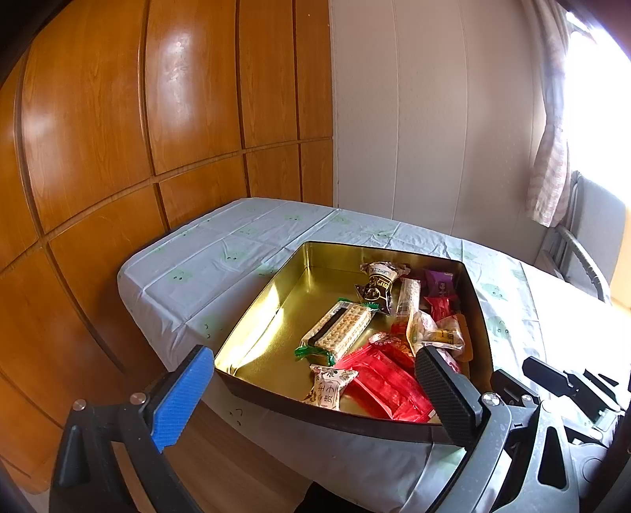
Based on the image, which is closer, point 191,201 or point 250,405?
point 250,405

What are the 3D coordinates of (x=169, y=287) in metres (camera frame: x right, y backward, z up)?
(-0.268, -0.397, -0.022)

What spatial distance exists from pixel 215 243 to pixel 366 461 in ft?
1.698

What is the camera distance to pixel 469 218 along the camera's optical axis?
1.170 metres

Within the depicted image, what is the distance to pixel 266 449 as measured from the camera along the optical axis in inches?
7.98

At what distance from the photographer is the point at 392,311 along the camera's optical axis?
314 mm

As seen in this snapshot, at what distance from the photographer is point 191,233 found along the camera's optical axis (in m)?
0.591

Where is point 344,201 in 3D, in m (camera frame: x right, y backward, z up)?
(0.206, -1.575, 0.502)

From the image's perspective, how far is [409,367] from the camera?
23.9 centimetres

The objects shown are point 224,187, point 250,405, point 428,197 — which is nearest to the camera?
point 250,405

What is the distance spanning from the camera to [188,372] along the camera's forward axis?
0.082 metres

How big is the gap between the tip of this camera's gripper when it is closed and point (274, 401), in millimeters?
110

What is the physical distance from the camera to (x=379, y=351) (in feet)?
0.850

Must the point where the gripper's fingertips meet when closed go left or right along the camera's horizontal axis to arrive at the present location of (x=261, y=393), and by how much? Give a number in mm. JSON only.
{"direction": "left", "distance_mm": 46}

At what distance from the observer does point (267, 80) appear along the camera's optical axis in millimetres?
757

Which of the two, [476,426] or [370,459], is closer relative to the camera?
[476,426]

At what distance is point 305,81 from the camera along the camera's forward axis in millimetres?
943

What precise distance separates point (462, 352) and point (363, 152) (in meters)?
1.378

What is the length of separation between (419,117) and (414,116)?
2.7 centimetres

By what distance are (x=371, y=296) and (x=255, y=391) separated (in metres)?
0.194

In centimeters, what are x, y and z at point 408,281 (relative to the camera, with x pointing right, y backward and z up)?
(14.3, -34.6, -0.9)

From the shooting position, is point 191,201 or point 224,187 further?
point 224,187

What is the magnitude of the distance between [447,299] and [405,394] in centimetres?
16.3

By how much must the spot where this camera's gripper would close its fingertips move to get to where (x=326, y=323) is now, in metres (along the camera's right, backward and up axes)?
(0.016, -0.156, -0.022)

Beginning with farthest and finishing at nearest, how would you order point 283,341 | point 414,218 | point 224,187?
point 414,218
point 224,187
point 283,341

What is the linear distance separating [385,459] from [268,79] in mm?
1184

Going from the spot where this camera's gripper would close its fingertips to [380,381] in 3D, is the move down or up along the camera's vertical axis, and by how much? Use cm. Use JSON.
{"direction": "down", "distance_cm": 7.3}
